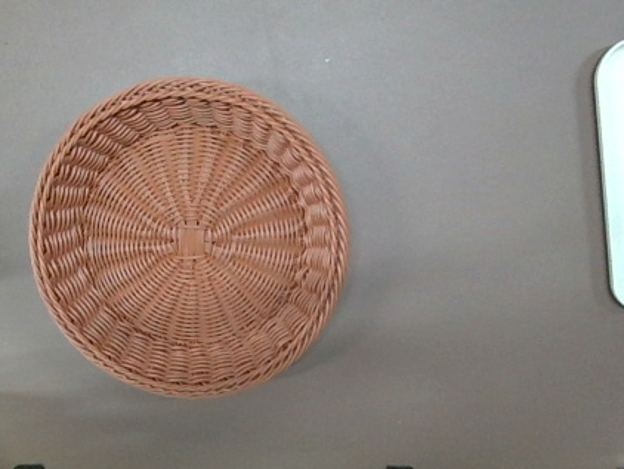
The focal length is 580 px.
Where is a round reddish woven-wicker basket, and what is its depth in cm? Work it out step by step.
Pixel: (188, 235)
Endpoints: (117, 95), (260, 381)
Span in the image = sqrt((260 - 117)^2 + (381 - 95)^2) = 320 px
True span ≈ 28.9 cm
Distance from the camera = focal length * true span / span in the image = 580 * 28.9 / 320 = 52.4 cm
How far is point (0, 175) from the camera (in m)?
0.56
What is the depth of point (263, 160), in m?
0.55
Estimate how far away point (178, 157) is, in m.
0.55
